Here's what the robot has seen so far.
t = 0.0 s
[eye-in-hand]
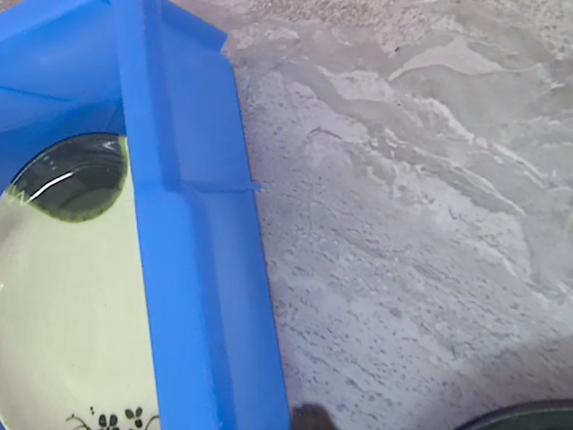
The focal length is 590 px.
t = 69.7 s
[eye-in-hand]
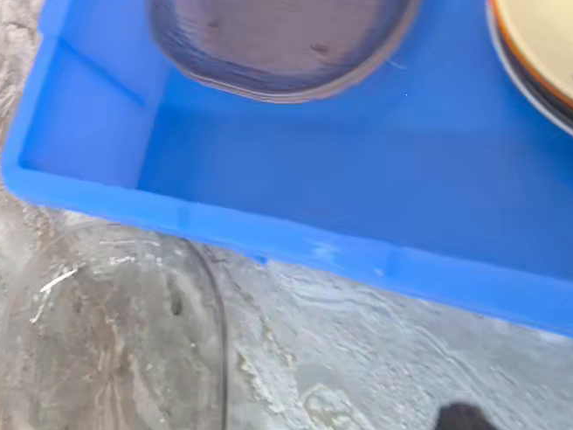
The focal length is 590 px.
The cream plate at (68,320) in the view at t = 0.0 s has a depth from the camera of 0.303 m.
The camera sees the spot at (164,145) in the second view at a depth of 0.342 m.
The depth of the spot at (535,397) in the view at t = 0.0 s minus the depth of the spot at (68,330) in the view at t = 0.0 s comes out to -0.061 m.
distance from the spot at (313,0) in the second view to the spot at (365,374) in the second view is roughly 0.175 m
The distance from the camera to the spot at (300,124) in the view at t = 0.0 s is 0.265 m.
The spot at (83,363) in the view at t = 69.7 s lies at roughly 0.331 m from the camera.
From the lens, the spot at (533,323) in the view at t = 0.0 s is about 0.240 m away.
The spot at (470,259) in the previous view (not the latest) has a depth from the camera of 0.245 m.
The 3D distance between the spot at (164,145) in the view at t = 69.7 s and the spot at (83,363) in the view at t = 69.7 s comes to 0.125 m.
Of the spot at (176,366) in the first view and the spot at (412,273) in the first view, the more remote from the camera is the spot at (412,273) in the first view.
